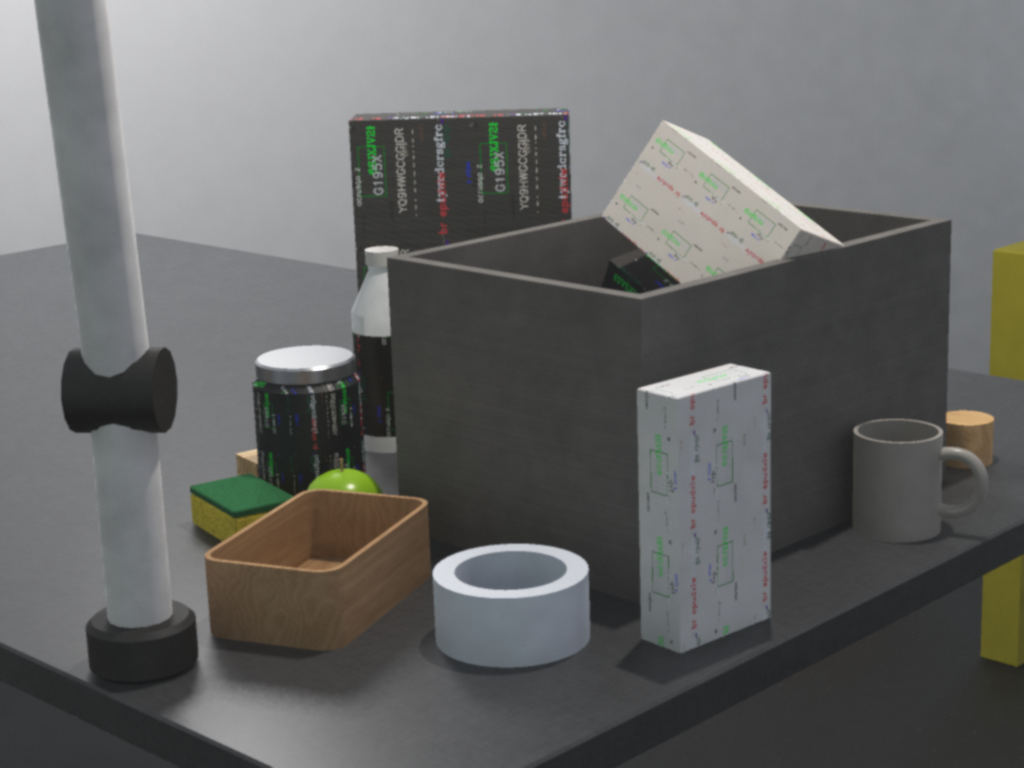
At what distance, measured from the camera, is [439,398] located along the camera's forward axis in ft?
4.715

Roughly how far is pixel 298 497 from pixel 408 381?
128 millimetres

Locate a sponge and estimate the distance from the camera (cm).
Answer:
(233, 503), 147.4 cm

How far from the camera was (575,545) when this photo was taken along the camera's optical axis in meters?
1.362

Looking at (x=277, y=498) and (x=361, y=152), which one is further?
(x=361, y=152)

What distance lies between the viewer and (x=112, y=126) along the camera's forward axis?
1131 millimetres

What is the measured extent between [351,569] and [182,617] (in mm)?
117

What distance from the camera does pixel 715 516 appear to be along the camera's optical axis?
4.056 feet

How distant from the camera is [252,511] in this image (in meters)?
1.462

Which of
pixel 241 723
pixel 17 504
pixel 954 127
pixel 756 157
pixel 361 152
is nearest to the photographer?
pixel 241 723

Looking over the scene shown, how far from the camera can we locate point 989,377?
74.70 inches

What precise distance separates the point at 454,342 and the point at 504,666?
11.31 inches

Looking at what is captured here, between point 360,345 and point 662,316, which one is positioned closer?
point 662,316

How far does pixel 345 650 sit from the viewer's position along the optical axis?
1.262m

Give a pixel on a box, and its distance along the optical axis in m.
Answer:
(704, 505), 1.227 m

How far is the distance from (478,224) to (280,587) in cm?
57.3

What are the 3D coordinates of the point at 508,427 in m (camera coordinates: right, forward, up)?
(-0.003, 1.388, -0.032)

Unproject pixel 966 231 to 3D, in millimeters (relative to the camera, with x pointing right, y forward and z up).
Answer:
(1240, 5139, 416)

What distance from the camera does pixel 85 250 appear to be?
114.8 centimetres
